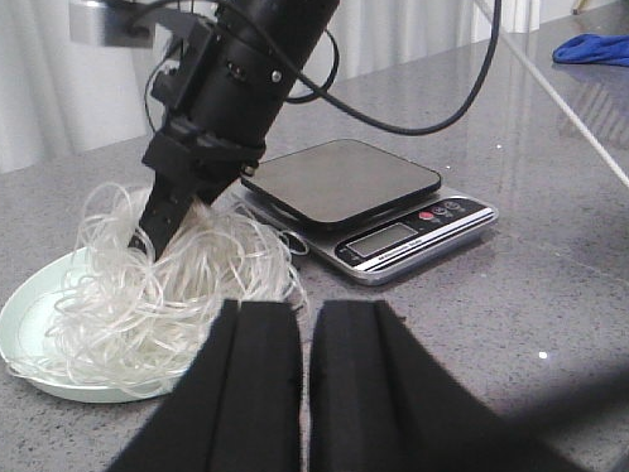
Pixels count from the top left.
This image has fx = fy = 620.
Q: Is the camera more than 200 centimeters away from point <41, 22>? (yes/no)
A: No.
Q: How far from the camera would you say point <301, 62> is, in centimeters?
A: Around 34.4 centimeters.
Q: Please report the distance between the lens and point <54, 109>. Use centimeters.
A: Around 75.7 centimeters.
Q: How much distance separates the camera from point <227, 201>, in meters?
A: Around 0.590 meters.
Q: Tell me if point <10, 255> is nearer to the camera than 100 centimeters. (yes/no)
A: Yes.
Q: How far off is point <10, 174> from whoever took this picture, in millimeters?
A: Around 707 millimeters.
